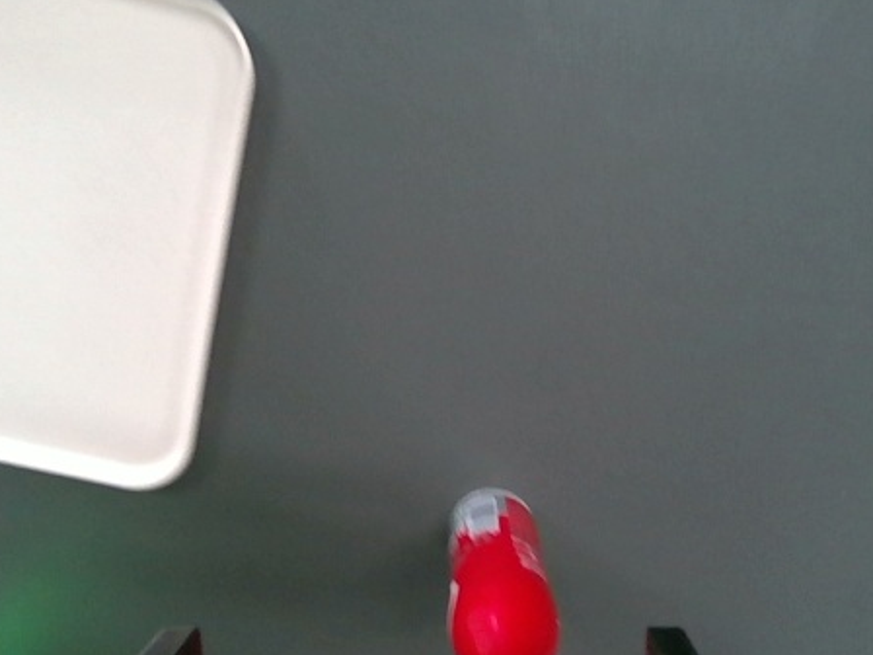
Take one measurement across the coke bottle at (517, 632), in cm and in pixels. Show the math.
Physical size ≈ 5.0 cm
Edge pixels: (449, 632), (560, 632)
Size in pixels = 560 - 449 = 111 px
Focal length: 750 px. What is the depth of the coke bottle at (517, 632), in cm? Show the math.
Distance from the camera = focal length * physical size / size in pixels = 750 * 5.0 / 111 = 33.8 cm
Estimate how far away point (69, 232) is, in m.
0.403
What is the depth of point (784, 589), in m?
0.488
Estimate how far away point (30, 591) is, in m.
0.455
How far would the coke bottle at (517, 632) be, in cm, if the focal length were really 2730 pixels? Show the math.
Distance from the camera = focal length * physical size / size in pixels = 2730 * 5.0 / 111 = 123.0 cm
